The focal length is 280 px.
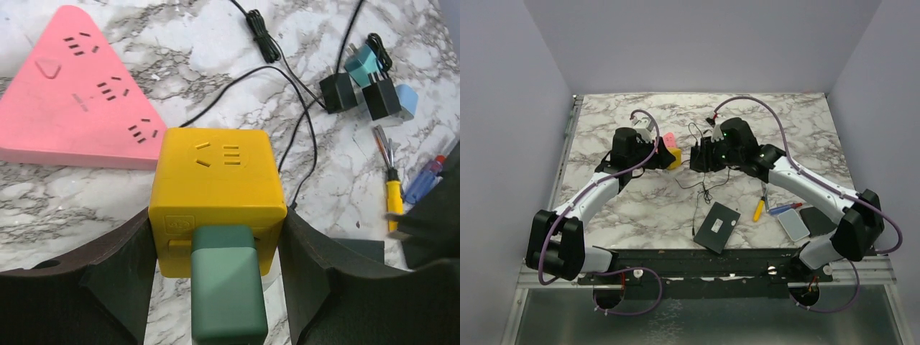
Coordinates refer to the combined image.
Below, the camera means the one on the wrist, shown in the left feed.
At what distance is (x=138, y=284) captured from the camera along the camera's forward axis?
0.356 ft

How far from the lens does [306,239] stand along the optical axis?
9.7 cm

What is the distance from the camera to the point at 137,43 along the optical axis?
28.1 cm

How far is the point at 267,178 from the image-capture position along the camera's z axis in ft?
0.420

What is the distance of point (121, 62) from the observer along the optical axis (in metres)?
0.242

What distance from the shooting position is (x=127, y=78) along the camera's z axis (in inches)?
9.52

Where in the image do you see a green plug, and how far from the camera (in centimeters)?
[226, 287], 10.1 centimeters

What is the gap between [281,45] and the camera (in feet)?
1.206

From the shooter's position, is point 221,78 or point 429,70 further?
point 429,70

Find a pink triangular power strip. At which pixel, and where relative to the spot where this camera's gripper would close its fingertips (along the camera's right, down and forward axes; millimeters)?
[72,93], offset (-115, -81, 63)

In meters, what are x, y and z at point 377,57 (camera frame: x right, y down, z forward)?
(0.218, -0.179, 0.419)

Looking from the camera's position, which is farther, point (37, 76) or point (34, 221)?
point (34, 221)

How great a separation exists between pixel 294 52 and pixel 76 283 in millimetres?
384

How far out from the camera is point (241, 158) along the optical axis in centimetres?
13.7

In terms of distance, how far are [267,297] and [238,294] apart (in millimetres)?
235

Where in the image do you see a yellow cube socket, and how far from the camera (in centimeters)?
[216, 180], 12.5 centimeters

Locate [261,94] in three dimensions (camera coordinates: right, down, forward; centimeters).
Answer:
(3.5, -9.8, 34.2)

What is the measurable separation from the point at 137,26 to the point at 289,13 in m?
0.212

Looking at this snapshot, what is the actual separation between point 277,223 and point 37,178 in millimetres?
209
